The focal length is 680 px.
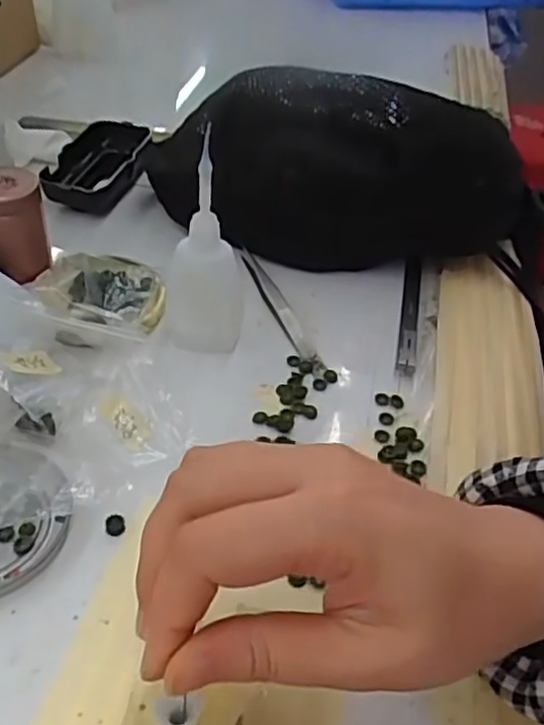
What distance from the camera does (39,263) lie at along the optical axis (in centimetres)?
42.8

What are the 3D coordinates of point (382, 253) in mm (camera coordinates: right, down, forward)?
(76, -75, 470)

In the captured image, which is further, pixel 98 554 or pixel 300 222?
pixel 300 222

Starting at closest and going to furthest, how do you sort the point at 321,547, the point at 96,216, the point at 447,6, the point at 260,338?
the point at 321,547 → the point at 260,338 → the point at 96,216 → the point at 447,6

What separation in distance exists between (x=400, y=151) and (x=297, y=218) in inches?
3.01

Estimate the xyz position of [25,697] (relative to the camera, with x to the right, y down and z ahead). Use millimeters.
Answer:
(-93, 126, 253)

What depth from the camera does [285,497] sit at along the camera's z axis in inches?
7.56

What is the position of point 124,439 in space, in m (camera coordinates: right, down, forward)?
(-0.074, 0.039, 0.345)

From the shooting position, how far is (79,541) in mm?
299

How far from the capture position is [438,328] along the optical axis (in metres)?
0.43

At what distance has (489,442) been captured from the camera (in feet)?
1.19

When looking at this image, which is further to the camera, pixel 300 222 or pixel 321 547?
pixel 300 222

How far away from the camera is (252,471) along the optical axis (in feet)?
0.67

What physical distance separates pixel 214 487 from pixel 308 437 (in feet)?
0.53

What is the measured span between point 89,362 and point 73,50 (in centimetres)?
52.2

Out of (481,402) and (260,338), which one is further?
(260,338)

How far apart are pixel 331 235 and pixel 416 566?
307mm

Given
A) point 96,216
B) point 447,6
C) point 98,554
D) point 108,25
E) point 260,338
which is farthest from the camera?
point 447,6

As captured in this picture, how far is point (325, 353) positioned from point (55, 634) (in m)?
0.21

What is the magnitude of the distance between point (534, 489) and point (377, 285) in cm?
23.0

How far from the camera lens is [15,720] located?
0.25 metres

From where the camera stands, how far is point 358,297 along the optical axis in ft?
1.51

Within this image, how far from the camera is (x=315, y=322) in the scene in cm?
42.5
